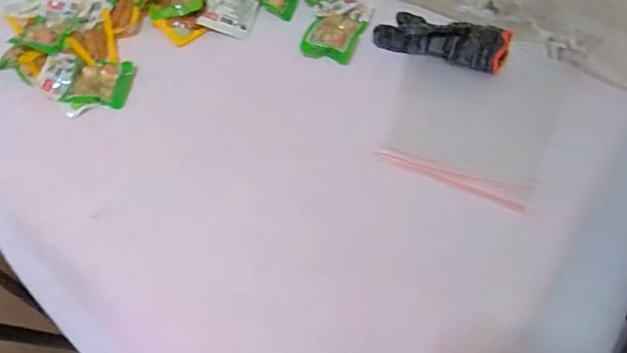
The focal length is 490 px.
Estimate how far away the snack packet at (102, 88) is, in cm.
67.2
